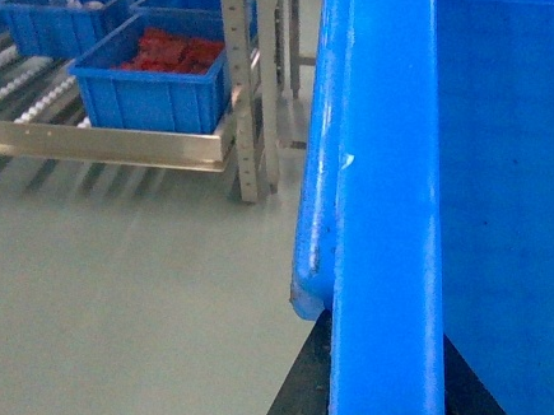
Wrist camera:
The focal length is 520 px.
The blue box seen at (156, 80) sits one hundred twenty-two centimetres from the camera.
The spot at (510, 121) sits twenty-six centimetres from the camera.
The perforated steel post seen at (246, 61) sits one hundred twenty-six centimetres from the camera.
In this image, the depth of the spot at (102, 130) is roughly one hundred thirty centimetres.
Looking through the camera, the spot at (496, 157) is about twenty-five centimetres away.
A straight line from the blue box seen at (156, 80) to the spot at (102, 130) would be nineteen centimetres long.
